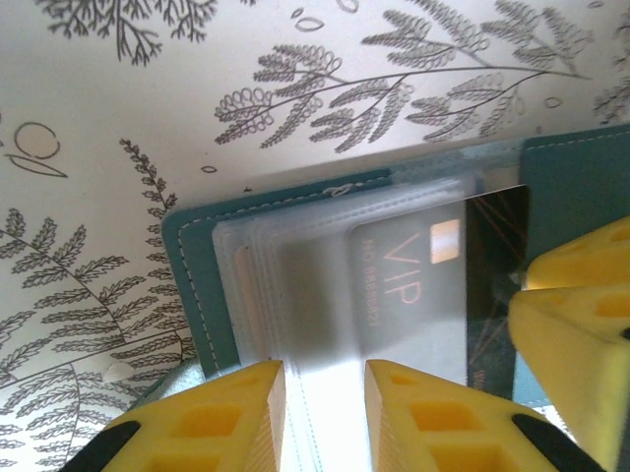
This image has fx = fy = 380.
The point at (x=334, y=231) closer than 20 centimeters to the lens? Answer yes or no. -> yes
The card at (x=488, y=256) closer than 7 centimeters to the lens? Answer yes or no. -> no
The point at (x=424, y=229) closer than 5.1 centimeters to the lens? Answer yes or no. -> no
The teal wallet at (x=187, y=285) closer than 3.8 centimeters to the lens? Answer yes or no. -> no
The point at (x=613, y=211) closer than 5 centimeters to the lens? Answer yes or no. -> no
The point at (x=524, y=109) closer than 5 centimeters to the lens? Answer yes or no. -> no
